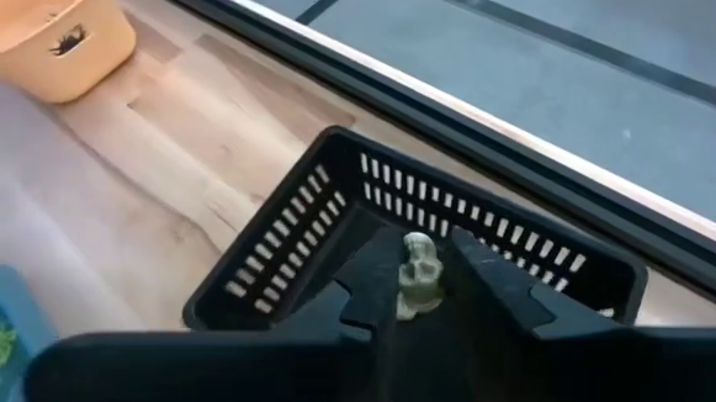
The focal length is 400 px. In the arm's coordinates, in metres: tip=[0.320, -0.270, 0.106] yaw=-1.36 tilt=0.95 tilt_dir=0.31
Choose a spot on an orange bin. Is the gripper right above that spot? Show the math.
Orange bin: at (56, 37)
Spot straight below the gripper: (441, 338)
Offset right in the image: about -0.250 m
Offset up in the image: about 0.188 m
Image right, in the arm's axes = (cos(yaw), sin(yaw)) = (cos(-1.36), sin(-1.36)) = (0.209, -0.978)
Image up, in the arm's axes = (-sin(yaw), cos(yaw)) = (0.978, 0.209)
Move = offset right * image right + offset up * image up = -0.250 * (0.209, -0.978) + 0.188 * (0.978, 0.209) = (0.132, 0.284) m
Goal = tip + move = (0.320, -0.270) + (0.132, 0.284) = (0.452, 0.014) m
Distance to move = sqrt(0.132^2 + 0.284^2) = 0.313 m
Lined up (within 0.02 m)? 0.313 >= 0.02, so no
